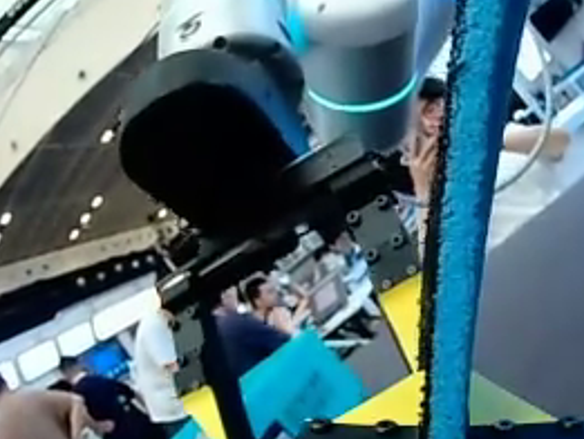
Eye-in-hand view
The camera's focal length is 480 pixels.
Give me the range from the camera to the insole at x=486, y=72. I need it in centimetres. 5.1 cm.
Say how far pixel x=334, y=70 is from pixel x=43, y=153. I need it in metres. 6.728 m.
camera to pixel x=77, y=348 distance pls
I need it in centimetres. 671.8 cm.
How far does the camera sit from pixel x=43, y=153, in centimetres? 598.0 cm.
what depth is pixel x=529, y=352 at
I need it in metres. 0.414 m.
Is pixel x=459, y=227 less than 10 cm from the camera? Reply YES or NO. YES.
